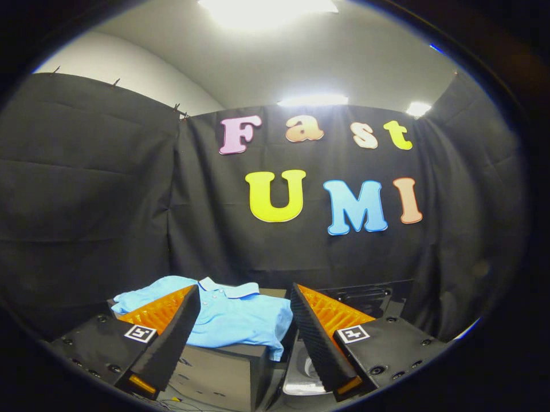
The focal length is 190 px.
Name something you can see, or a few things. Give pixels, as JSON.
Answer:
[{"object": "dark box", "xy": [223, 372]}]

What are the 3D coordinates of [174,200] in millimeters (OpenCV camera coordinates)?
(-564, -41, 952)

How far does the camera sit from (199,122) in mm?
1103

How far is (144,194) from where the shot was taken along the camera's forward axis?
0.799 metres

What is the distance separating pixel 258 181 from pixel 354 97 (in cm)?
183.2

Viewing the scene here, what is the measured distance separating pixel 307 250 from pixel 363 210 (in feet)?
1.244

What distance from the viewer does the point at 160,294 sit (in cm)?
34.2

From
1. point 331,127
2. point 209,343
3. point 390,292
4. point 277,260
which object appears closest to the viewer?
point 209,343

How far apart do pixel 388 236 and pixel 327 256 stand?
1.201 ft

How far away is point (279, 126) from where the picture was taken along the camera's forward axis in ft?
3.689

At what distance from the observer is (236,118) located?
1.139 meters

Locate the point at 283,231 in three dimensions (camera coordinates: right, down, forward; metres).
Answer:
(0.045, 0.150, 0.963)

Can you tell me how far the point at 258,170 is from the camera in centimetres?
105.8

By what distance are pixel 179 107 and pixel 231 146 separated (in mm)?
681

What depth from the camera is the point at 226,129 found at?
111.1cm

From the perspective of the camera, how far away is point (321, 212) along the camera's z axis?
3.149 feet

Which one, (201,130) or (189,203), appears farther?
(201,130)

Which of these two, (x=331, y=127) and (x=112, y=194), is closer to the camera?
(x=112, y=194)
